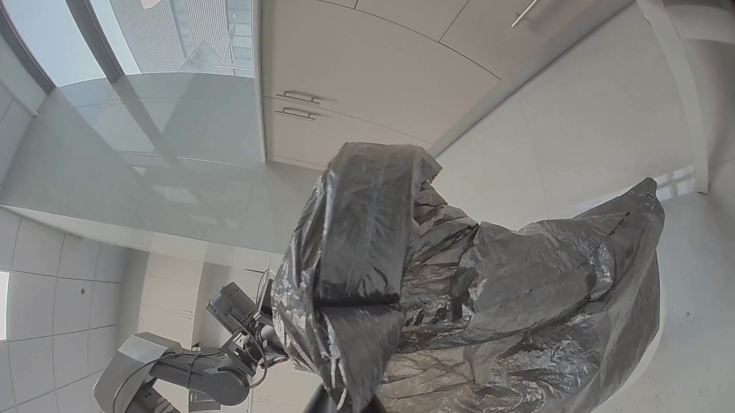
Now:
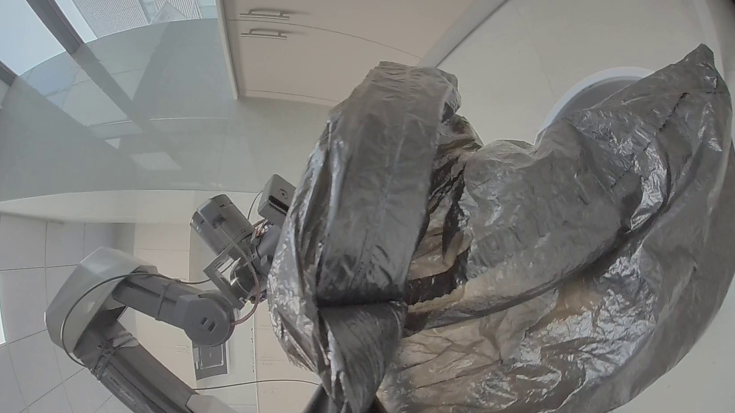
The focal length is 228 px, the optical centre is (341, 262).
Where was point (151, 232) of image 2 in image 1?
[164, 261]
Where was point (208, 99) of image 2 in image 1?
[238, 158]
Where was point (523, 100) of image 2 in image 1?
[516, 196]
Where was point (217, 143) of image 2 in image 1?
[243, 202]
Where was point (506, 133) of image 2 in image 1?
[499, 225]
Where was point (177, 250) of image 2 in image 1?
[187, 282]
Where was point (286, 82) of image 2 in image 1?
[310, 154]
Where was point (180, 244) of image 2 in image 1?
[191, 277]
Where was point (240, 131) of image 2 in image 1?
[265, 193]
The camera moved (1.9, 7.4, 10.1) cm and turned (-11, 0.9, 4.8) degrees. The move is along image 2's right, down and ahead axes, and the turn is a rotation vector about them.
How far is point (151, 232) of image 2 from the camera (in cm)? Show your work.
Match in image 1: (164, 261)
Lens distortion: too large to triangulate
Depth by eye ≈ 207.0 cm
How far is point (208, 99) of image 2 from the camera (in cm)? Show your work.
Match in image 1: (238, 158)
Lens distortion: too large to triangulate
Depth by eye ≈ 80.1 cm
